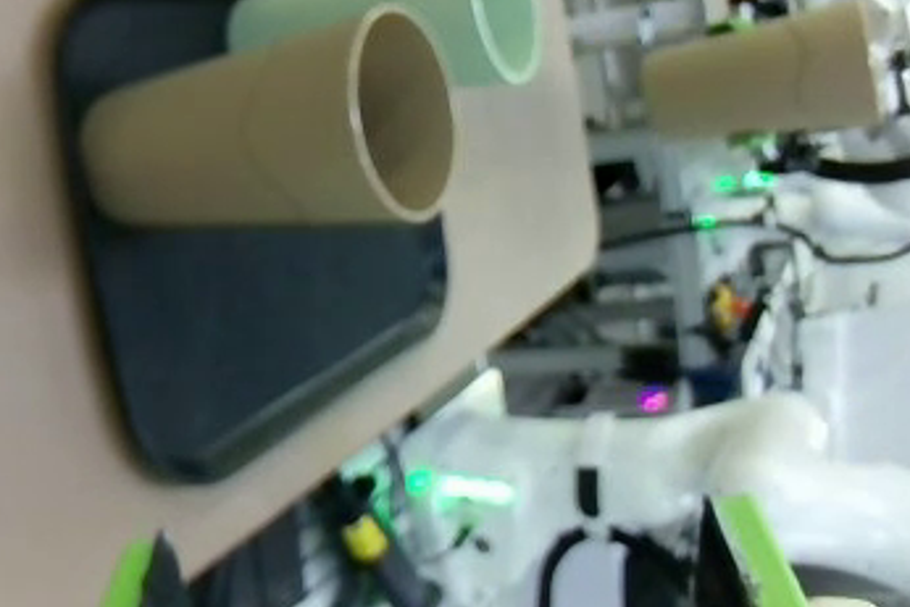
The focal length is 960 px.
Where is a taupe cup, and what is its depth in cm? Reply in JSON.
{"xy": [324, 124], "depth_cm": 35.0}
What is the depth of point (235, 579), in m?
0.688
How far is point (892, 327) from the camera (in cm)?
239.3
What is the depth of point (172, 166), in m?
0.400
